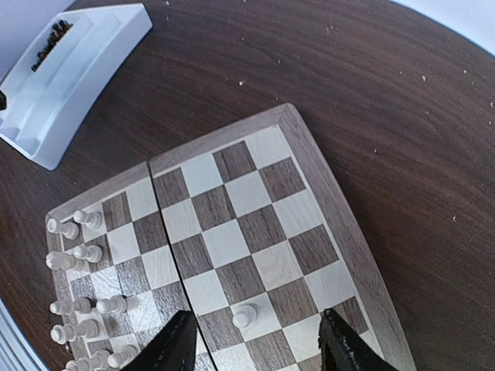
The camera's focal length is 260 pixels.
Query: How far must the end effector move forward until its tips are level with the board at pixel (240, 219) (metres)? Answer in JSON.
Result: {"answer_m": 0.112}
Query: How should I move, left or right, to get my gripper in line with the white pawn at pixel (69, 229)? Answer in JSON.
Result: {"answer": "left"}
Query: In this wrist-cam shot, is the board at pixel (240, 219) on the left or the right side of the fingers? Answer in JSON.
Result: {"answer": "left"}
